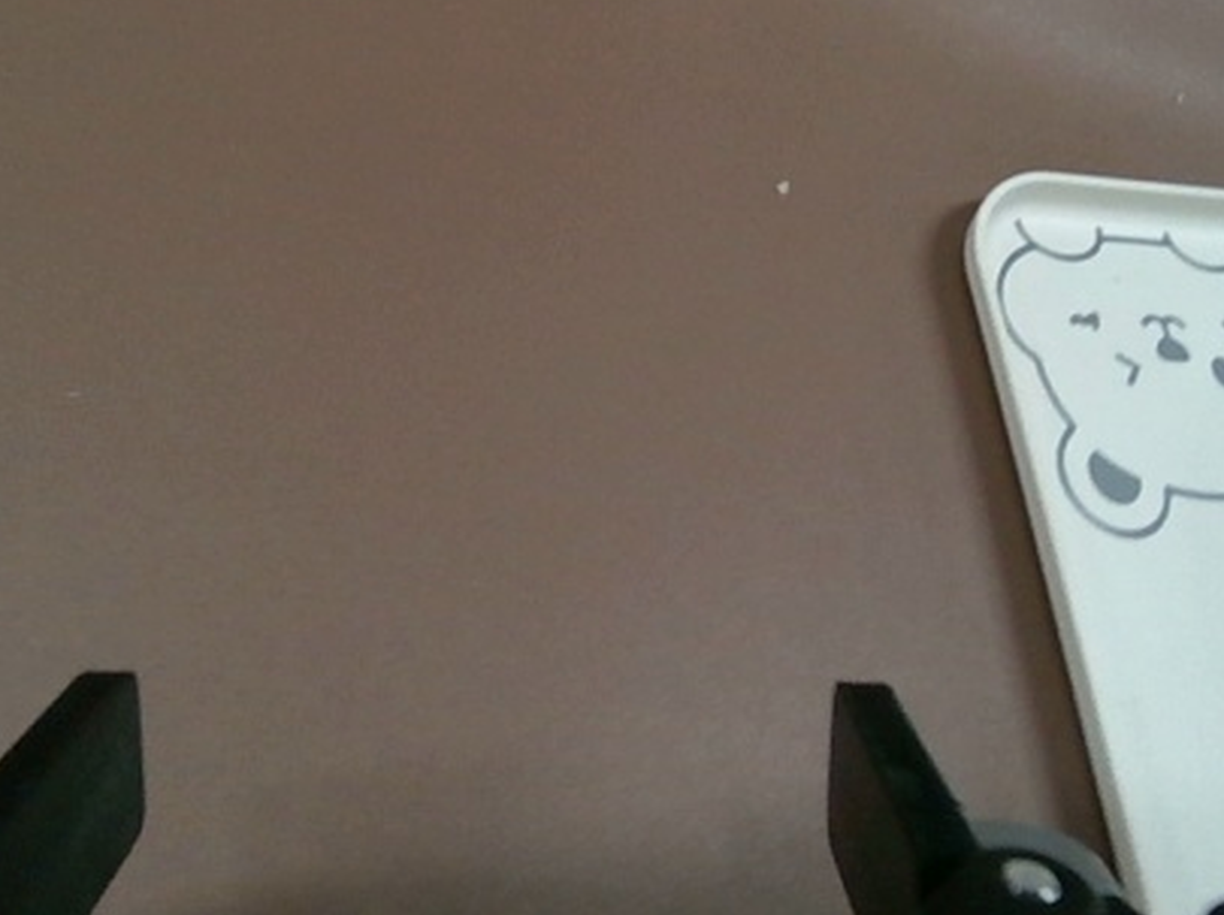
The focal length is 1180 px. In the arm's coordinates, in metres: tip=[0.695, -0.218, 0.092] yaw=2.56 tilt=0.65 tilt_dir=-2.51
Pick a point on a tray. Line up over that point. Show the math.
Tray: at (1207, 351)
Where the gripper would land: (399, 819)
Gap right in the picture ≈ 0.241 m
Gap up in the picture ≈ 0.136 m
Picture right, in the arm's axes = (cos(yaw), sin(yaw)) = (cos(2.56), sin(2.56)) = (-0.836, 0.549)
Picture up, in the arm's axes = (-sin(yaw), cos(yaw)) = (-0.549, -0.836)
Move = gap right * picture right + gap up * picture up = 0.241 * (-0.836, 0.549) + 0.136 * (-0.549, -0.836) = (-0.276, 0.019) m
Goal = tip + move = (0.695, -0.218) + (-0.276, 0.019) = (0.419, -0.199) m
Distance to move = sqrt((-0.276)^2 + 0.019^2) = 0.277 m
Lined up already (within 0.02 m)? 0.277 >= 0.02, so no
